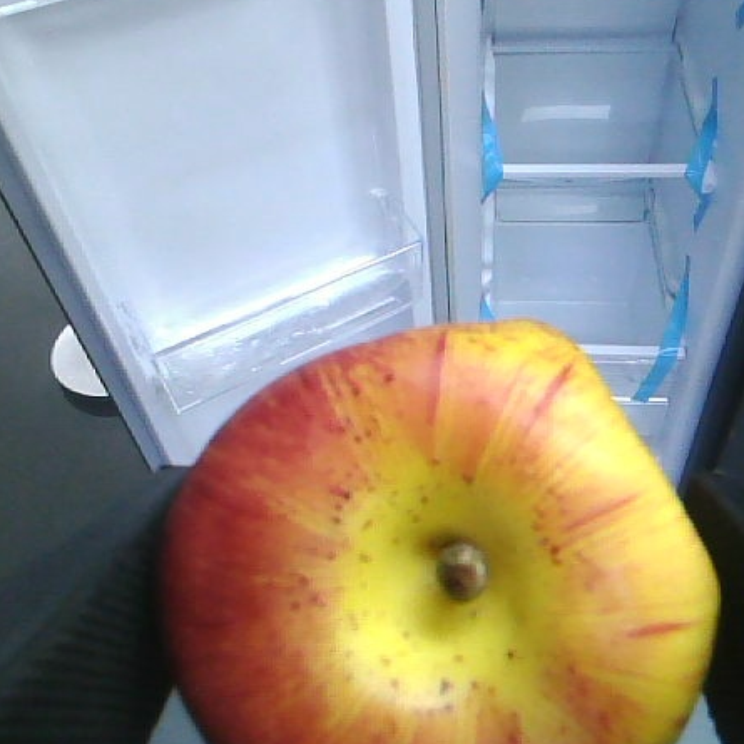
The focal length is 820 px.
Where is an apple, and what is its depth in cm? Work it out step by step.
Position in the image: (433, 549)
Edge pixels: (166, 535), (696, 535)
Size in pixels = 696 - 166 = 530 px
Real size: about 6.2 cm
Depth = focal length * real size / size in pixels = 820 * 6.2 / 530 = 9.6 cm
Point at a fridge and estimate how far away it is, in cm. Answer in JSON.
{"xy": [266, 157], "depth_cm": 72.0}
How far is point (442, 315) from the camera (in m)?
0.958
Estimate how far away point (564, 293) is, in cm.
142.9
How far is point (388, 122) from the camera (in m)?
0.747
